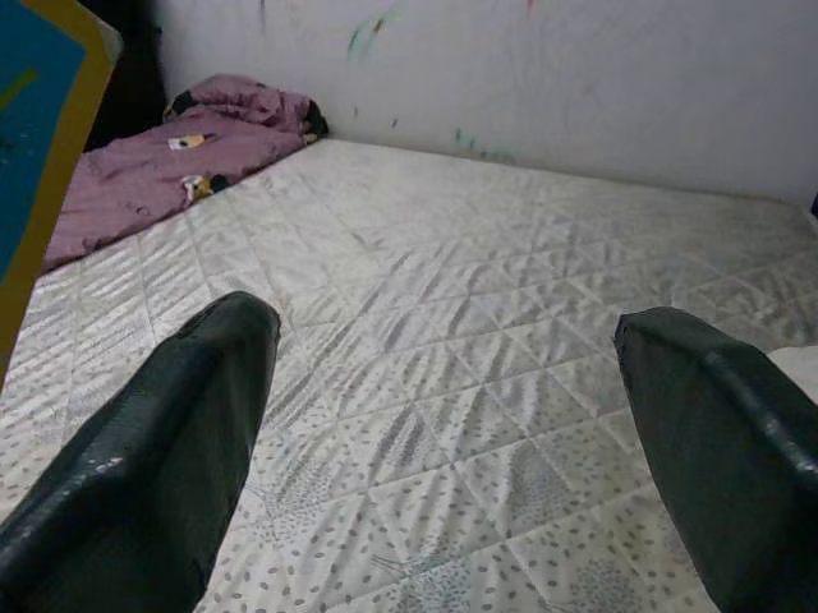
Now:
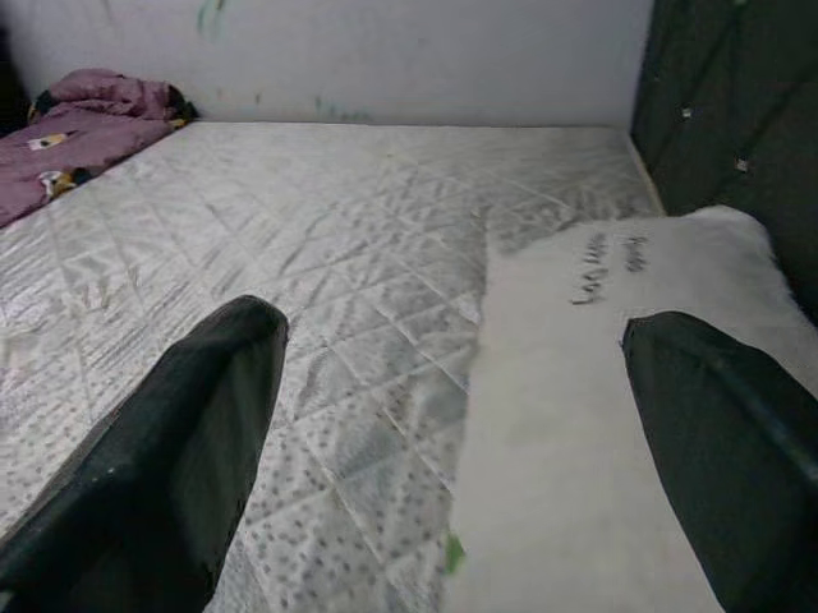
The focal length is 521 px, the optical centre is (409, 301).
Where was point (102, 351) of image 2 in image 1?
hidden
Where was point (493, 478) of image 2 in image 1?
out of view
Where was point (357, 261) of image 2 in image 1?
[535, 329]
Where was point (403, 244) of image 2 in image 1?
[582, 315]
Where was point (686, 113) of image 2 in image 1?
out of view
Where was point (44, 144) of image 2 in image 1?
[182, 145]
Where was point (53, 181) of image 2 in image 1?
[194, 186]
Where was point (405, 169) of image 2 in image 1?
[561, 222]
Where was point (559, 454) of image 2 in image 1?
out of view
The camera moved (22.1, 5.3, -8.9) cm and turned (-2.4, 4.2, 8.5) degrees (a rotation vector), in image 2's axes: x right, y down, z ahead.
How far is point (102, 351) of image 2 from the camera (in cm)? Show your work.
In image 1: hidden, so can't triangulate
Estimated depth ≈ 72.7 cm
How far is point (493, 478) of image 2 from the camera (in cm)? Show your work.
In image 1: out of view, so can't triangulate
Estimated depth ≈ 41.4 cm
